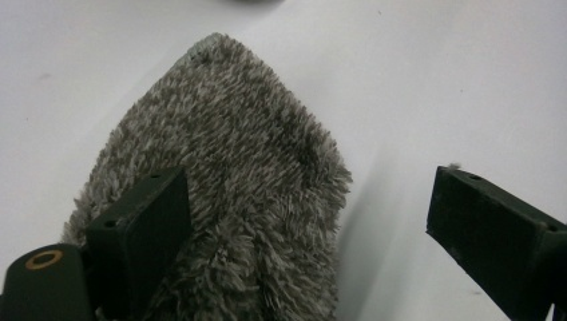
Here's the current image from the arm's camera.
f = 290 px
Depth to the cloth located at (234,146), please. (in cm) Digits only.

12.7

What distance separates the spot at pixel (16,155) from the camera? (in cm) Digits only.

13.0

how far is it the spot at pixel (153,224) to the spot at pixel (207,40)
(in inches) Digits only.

3.7

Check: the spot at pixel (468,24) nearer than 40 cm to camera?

Yep.

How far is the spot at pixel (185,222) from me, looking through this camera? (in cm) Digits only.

8.7

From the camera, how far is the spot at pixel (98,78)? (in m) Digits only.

0.146

